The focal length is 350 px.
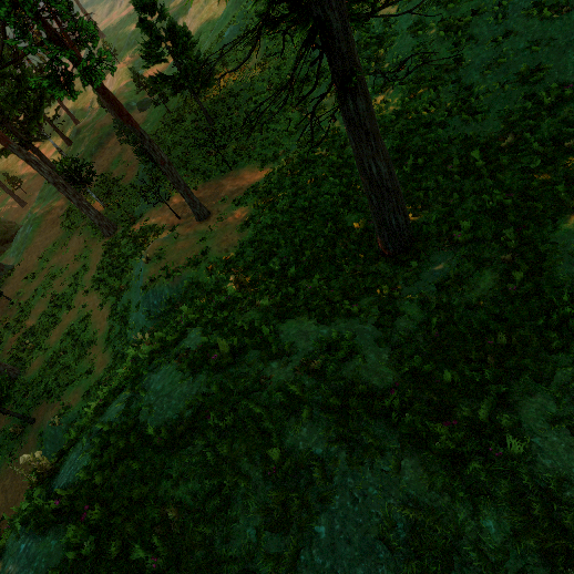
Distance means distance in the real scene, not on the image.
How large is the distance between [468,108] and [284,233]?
7582 millimetres

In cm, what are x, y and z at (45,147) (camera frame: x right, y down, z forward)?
(-4027, -2322, 5498)

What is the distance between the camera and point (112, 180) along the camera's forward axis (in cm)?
3178

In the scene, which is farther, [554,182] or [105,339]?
[105,339]

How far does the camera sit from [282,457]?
5.24 meters

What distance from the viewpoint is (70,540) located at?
17.6 ft

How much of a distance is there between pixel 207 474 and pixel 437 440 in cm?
331

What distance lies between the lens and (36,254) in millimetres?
29918

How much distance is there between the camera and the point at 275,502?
16.0ft

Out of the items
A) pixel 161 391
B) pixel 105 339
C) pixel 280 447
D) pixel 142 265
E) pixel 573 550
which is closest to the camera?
pixel 573 550

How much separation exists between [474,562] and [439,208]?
9.04 m

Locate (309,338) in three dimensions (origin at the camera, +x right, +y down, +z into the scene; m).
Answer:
(0.45, 1.06, 7.60)

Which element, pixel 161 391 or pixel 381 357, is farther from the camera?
pixel 161 391

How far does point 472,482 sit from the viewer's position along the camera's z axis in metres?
4.49

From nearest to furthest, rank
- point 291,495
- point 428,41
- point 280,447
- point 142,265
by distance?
1. point 291,495
2. point 280,447
3. point 428,41
4. point 142,265

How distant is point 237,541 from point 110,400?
542cm

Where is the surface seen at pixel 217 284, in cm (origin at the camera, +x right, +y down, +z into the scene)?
(-312, -16, 1561)

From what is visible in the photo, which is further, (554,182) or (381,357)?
(554,182)

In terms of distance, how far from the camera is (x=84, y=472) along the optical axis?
21.4 ft

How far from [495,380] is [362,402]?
7.61 ft

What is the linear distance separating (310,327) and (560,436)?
4.40 metres

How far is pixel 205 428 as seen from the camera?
239 inches

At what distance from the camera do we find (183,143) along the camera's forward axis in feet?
86.3
